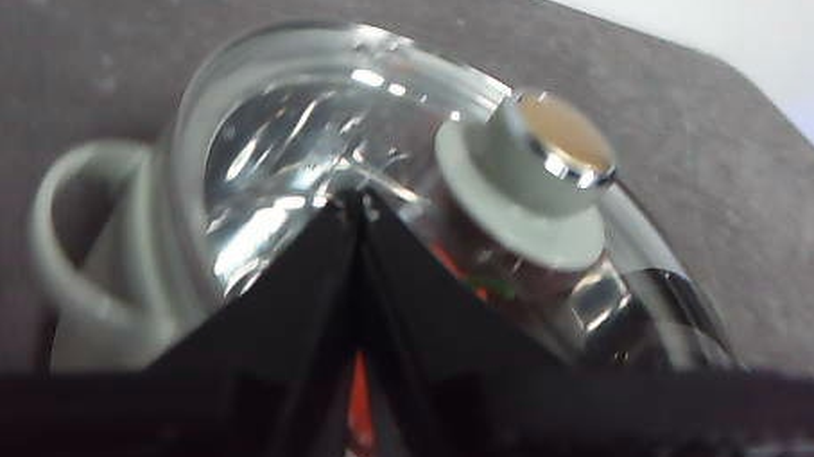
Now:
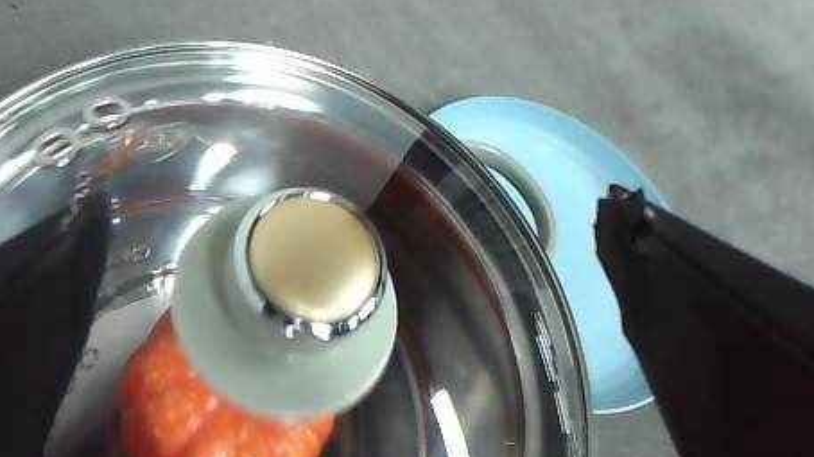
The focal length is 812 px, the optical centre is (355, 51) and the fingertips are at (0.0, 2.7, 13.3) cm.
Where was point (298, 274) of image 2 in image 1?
[556, 136]
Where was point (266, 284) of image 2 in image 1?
[532, 130]
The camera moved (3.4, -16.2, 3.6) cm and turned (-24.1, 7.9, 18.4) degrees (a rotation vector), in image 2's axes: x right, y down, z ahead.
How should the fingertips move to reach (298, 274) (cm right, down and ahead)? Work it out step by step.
In image 1: (556, 136)
Lens distortion: small
Corrected for the turn = (556, 136) rotated by (24.1, -7.9, -18.4) degrees = (410, -261)
Parallax in y = -261 - 274 = -535 px
Pixels from centre = -261 - 51 = -312 px
Depth = (focal length * move down - pixels from centre * move ahead) / parallax = (812 * (-16.2) - (-312) * 3.6) / (-535) = (-13154.4 - (-1123.2)) / (-535) = -12031.2 / (-535) = 22.5 cm
Right of the camera = (x - centre x) * depth / focal length = (298 - 355) * 22.5 / 812 = -1.6 cm
Down from the camera = (y - centre y) * depth / focal length = (274 - 51) * 22.5 / 812 = 6.2 cm
From the fingertips = (right, down, depth) - fingertips = (-1.6, 6.2, 22.5) - (0.0, 2.7, 13.3) = (-1.6, 3.5, 9.2) cm
Between the fingers? no
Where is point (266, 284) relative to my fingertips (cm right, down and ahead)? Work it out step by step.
In image 1: (532, 130)
Lens distortion: small
Corrected for the turn = (532, 130) rotated by (24.1, -7.9, -18.4) degrees = (385, -260)
Parallax in y = -260 - 284 = -544 px
Pixels from centre = -260 - 51 = -311 px
Depth = (focal length * move down - pixels from centre * move ahead) / parallax = (812 * (-16.2) - (-311) * 3.6) / (-544) = (-13154.4 - (-1119.6)) / (-544) = -12034.8 / (-544) = 22.1 cm
Right of the camera = (x - centre x) * depth / focal length = (266 - 355) * 22.1 / 812 = -2.4 cm
Down from the camera = (y - centre y) * depth / focal length = (284 - 51) * 22.1 / 812 = 6.3 cm
From the fingertips = (right, down, depth) - fingertips = (-2.4, 6.3, 22.1) - (0.0, 2.7, 13.3) = (-2.4, 3.6, 8.8) cm
Between the fingers? no
